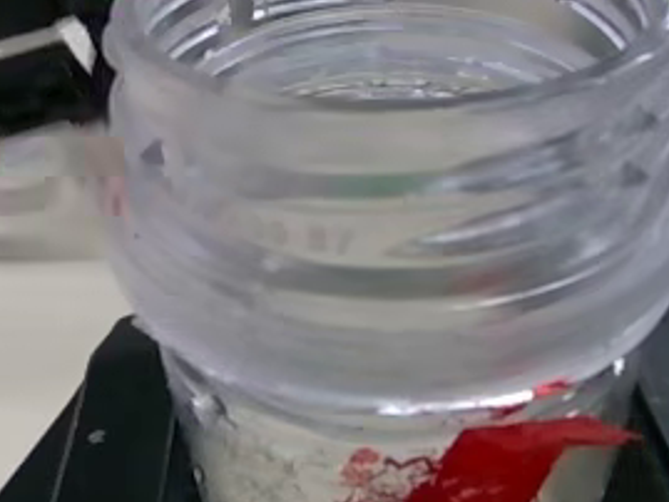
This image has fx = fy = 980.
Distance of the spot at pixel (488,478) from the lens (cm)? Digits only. 6.2
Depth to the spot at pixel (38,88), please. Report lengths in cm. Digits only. 31.2
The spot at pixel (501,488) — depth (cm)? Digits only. 6.2
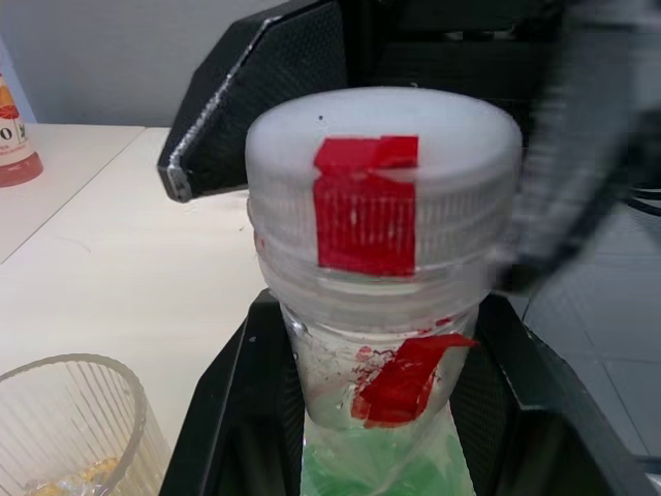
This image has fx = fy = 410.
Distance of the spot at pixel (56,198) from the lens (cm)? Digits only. 43.2
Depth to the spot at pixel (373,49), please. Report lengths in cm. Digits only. 8.6
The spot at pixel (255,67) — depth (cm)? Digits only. 6.0
